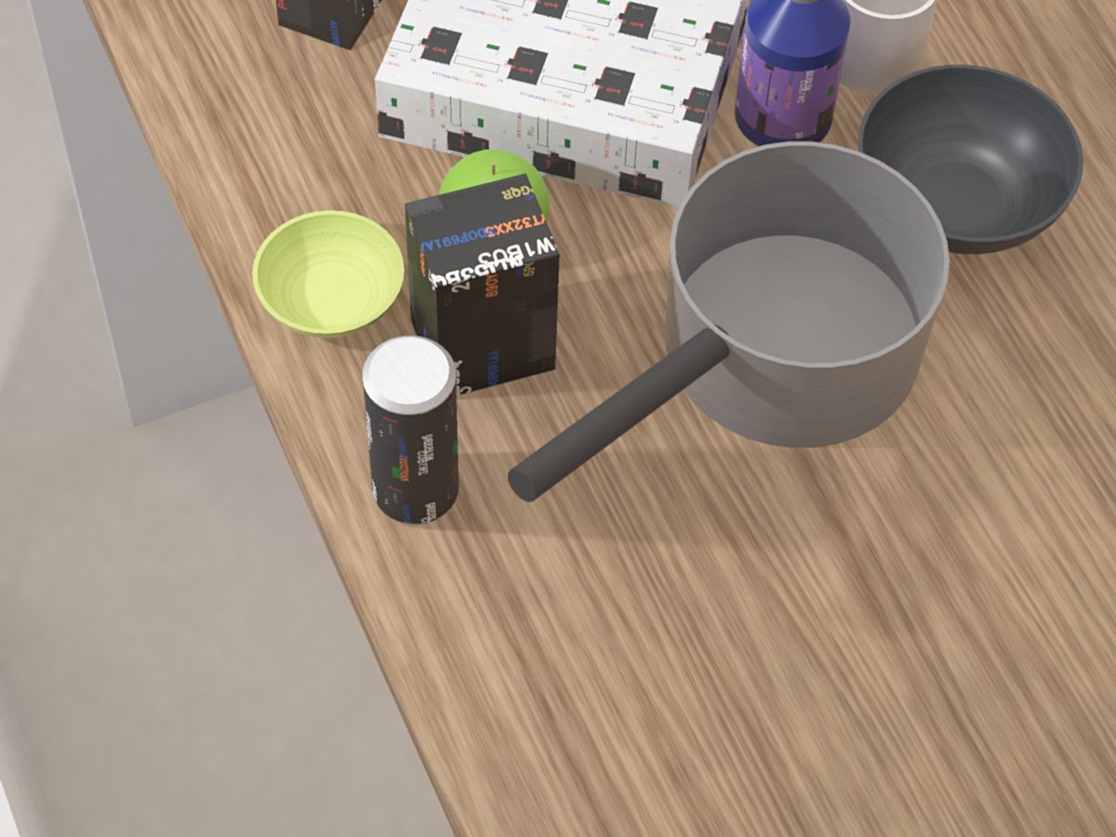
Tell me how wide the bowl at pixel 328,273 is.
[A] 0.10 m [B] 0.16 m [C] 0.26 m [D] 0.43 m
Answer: A
